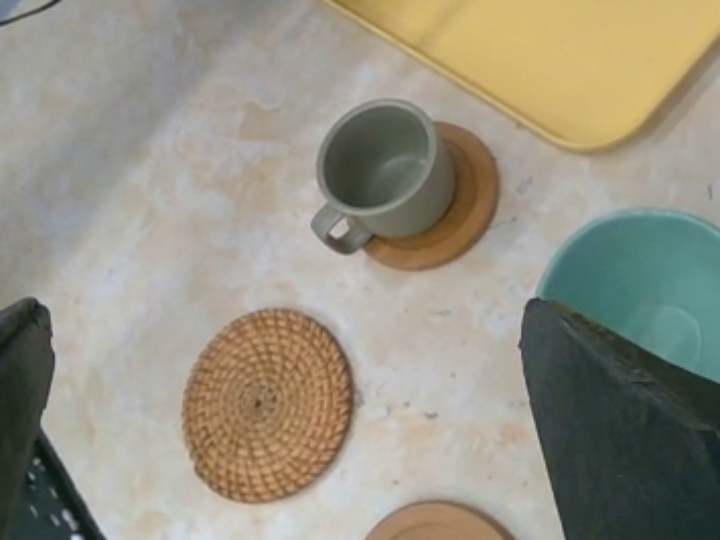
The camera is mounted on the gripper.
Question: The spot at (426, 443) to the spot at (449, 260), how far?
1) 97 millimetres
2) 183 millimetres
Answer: 1) 97 millimetres

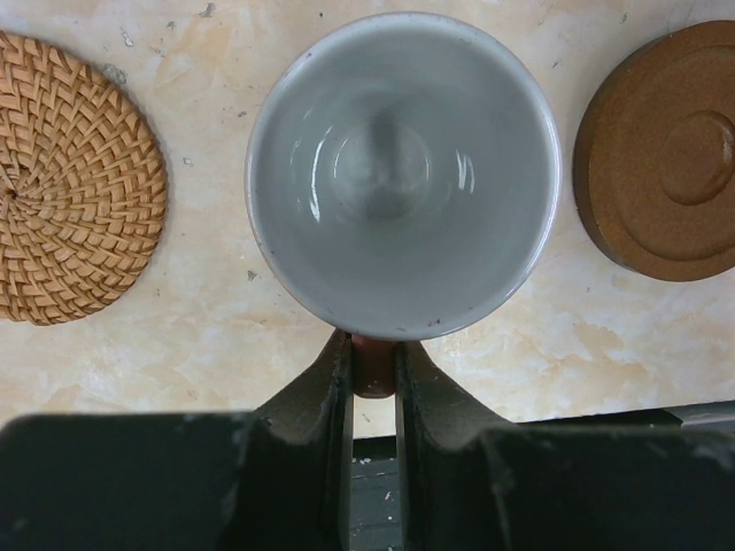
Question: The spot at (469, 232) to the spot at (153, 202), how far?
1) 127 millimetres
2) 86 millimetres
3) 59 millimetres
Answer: 1) 127 millimetres

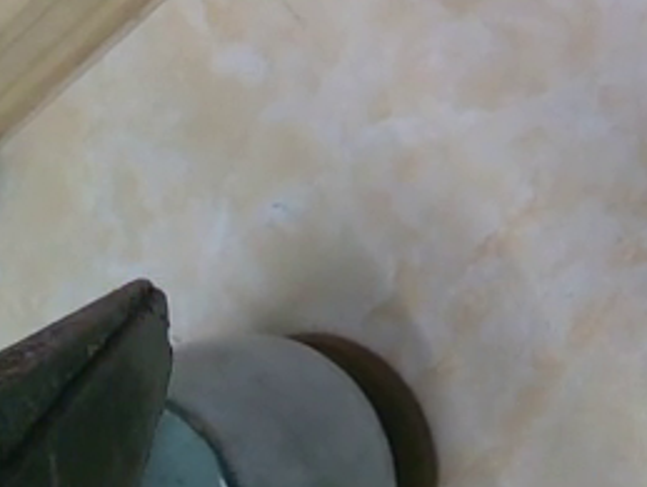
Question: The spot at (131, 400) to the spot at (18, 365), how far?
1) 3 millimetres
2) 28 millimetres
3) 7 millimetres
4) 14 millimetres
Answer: 2) 28 millimetres

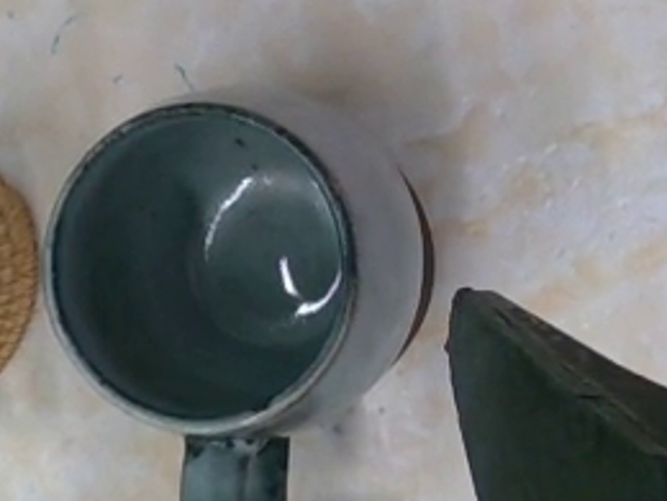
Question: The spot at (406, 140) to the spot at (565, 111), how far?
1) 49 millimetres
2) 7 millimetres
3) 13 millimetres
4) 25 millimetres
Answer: 1) 49 millimetres

